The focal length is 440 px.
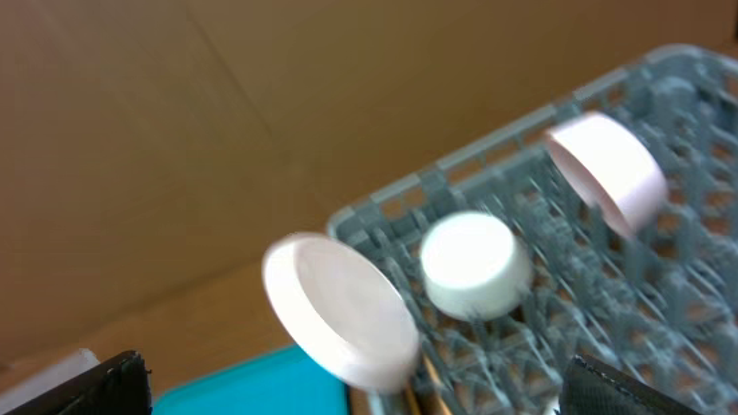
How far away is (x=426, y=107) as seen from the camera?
2.111 ft

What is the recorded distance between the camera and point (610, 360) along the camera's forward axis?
1.318 feet

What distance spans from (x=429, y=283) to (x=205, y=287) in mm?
472

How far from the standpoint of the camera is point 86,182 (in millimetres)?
633

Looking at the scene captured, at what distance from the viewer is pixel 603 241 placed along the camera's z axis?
468mm

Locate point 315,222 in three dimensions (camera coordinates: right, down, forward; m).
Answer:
(-0.093, 0.027, 0.745)

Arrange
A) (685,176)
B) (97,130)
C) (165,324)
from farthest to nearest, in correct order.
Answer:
1. (165,324)
2. (97,130)
3. (685,176)

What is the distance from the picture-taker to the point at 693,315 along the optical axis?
40.2cm

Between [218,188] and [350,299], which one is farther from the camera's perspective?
[218,188]

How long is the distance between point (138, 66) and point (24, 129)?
19.0cm

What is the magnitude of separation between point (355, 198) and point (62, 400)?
2.169 feet

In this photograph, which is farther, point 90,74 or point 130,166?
point 130,166

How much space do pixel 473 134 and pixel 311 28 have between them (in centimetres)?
29.2

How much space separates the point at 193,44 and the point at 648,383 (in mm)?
606

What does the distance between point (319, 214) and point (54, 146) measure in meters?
0.40

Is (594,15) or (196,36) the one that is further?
(594,15)

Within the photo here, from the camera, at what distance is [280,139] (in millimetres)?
638

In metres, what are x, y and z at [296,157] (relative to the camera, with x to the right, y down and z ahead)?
(-0.111, -0.076, 0.662)

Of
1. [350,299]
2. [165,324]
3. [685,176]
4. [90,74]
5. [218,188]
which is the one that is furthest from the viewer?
[165,324]

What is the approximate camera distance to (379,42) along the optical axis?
574 mm

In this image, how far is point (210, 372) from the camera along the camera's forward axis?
613mm

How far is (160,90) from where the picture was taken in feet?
1.85

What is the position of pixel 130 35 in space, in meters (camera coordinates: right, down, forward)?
(-0.290, -0.209, 0.518)
